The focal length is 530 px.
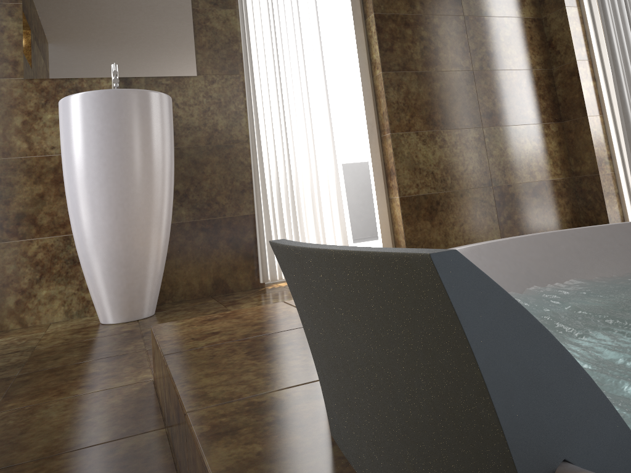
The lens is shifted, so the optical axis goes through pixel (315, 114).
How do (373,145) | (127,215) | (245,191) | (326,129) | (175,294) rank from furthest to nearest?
(373,145) → (326,129) → (245,191) → (175,294) → (127,215)

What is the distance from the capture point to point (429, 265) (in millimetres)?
289

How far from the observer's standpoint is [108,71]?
2.52 m

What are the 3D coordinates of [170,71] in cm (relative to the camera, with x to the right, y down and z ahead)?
(-72, -21, 263)

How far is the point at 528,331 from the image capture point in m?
0.30

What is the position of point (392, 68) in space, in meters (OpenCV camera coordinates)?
(0.45, -0.27, 3.09)

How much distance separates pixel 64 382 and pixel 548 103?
10.2 ft

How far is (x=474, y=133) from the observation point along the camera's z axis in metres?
3.20

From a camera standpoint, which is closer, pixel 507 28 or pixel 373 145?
pixel 373 145

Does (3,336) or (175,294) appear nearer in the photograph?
(3,336)

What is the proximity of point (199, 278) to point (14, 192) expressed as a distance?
0.89 metres

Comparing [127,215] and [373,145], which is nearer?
[127,215]

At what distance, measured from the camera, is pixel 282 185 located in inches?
105

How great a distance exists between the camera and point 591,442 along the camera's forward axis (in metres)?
0.30

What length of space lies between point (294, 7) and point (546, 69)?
1.76 m

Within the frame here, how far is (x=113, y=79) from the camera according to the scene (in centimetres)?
235

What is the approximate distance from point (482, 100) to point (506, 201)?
627 millimetres

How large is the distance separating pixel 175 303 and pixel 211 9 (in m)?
1.45

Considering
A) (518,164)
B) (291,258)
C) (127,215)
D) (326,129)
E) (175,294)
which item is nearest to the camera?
(291,258)

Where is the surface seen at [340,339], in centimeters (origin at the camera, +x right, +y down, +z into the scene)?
(2, 18, 43)

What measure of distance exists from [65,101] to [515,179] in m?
2.52

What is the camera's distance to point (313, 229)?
2684 millimetres

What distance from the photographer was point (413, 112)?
10.1ft
